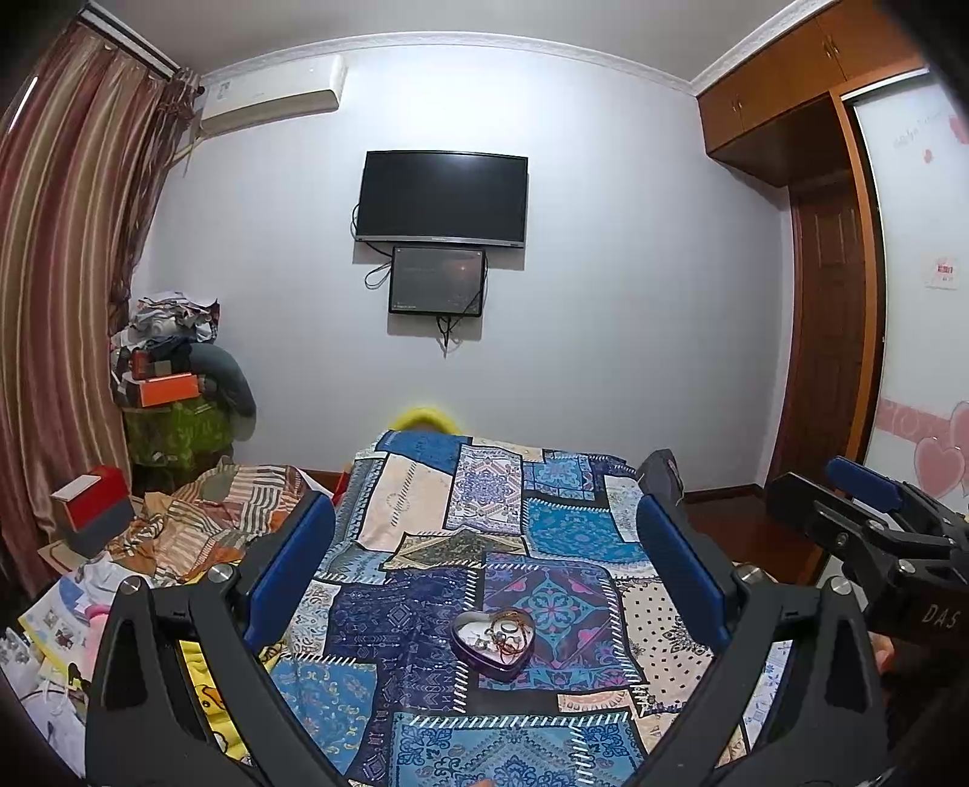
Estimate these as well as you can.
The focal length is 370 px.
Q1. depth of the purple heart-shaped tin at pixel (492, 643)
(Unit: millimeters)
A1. 357 millimeters

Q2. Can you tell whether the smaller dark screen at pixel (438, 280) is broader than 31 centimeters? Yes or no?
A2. Yes

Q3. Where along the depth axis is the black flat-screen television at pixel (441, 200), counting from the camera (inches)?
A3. 56.8 inches

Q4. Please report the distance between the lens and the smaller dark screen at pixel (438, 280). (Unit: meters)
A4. 1.503 meters

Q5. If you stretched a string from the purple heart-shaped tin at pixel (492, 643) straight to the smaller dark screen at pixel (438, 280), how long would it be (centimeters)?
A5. 138.6 centimeters

